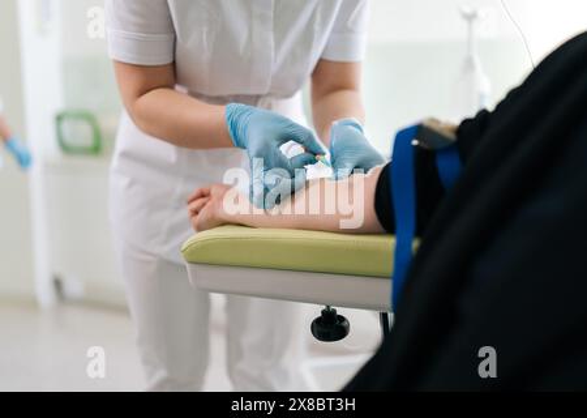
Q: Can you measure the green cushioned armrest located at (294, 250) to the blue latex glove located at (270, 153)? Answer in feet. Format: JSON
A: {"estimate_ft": 0.8}
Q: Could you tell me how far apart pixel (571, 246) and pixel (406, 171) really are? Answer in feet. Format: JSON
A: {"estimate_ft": 1.0}
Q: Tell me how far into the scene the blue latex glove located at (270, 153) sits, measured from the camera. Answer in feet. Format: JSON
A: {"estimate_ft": 6.2}
